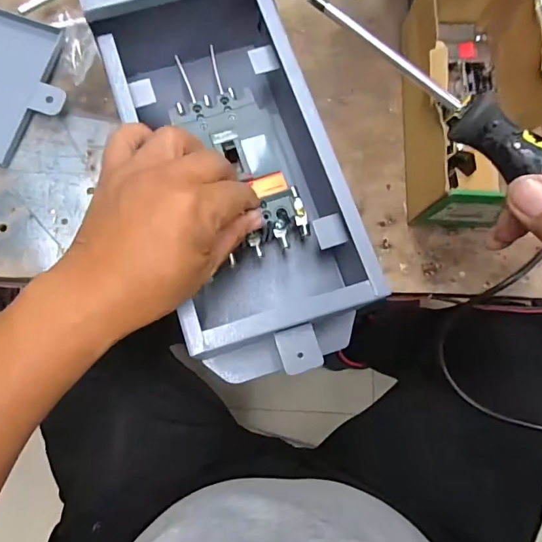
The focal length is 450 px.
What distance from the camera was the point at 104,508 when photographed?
45.6cm

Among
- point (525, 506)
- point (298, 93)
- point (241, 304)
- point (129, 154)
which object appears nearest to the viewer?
point (129, 154)

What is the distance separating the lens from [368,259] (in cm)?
33.3

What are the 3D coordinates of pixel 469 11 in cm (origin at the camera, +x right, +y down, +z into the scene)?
(20.2, -26.9, 46.9)

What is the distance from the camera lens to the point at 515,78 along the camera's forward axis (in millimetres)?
448

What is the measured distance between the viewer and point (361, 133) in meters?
0.474

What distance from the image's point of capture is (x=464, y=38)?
488 millimetres

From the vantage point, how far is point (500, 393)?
23.99 inches

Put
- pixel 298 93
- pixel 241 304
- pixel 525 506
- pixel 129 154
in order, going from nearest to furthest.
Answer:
pixel 129 154 < pixel 298 93 < pixel 241 304 < pixel 525 506

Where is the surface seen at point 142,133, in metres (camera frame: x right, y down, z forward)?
(-0.087, -0.092, 0.290)

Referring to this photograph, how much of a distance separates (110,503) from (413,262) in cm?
39.1

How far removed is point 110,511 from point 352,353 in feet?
2.030

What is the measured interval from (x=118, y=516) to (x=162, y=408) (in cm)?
11.4

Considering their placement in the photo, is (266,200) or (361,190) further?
(361,190)

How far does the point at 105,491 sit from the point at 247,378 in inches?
8.30

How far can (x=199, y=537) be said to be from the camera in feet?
1.106

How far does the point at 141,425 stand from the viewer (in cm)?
49.4

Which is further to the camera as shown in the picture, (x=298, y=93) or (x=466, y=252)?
(x=466, y=252)

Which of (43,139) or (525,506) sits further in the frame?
(525,506)

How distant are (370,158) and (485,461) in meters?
0.362

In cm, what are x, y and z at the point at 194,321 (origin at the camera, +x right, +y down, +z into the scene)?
(-5.6, 3.6, 31.5)

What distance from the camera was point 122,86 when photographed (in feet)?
1.143
